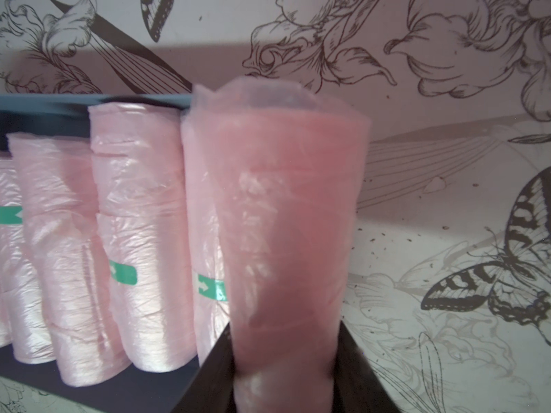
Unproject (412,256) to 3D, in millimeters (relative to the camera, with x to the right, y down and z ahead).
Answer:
(79, 27, 131)

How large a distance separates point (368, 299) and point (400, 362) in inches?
1.69

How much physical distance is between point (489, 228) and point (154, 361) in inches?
7.76

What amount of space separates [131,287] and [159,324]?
0.024 m

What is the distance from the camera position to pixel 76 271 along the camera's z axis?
13.0 centimetres

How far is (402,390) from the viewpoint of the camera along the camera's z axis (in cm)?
14.6

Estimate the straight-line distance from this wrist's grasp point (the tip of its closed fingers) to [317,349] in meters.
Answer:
0.025

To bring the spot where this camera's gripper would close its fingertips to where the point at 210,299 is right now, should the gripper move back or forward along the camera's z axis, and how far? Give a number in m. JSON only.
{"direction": "forward", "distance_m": 0.021}

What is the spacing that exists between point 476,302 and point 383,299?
0.049 metres

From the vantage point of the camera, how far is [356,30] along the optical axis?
0.118 meters

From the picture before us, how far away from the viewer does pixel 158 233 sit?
0.119 m

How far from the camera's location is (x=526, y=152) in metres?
0.108

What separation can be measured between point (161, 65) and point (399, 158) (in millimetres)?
154

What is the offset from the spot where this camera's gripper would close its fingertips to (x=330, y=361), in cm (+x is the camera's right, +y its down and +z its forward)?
(1.3, -0.3, -2.1)

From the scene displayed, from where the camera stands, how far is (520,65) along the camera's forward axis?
4.07 inches

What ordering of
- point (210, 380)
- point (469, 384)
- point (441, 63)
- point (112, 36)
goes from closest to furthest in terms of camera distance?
point (210, 380) → point (441, 63) → point (469, 384) → point (112, 36)

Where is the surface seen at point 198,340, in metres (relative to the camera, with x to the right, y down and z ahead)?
(-0.043, 0.070, 0.133)

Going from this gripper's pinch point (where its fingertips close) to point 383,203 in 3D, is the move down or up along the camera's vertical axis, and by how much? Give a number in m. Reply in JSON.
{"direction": "up", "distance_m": 0.051}

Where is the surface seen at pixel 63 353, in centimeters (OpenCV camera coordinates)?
(-12.2, 8.0, 14.1)

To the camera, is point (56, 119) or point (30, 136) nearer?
point (30, 136)

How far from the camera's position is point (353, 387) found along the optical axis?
66 mm

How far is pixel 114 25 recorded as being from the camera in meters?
0.154

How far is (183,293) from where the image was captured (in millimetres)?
130

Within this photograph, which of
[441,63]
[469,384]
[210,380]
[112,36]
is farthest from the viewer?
[112,36]

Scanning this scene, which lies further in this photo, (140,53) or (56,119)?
(56,119)

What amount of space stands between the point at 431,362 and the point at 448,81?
5.89 inches

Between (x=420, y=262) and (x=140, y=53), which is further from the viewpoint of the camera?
(x=140, y=53)
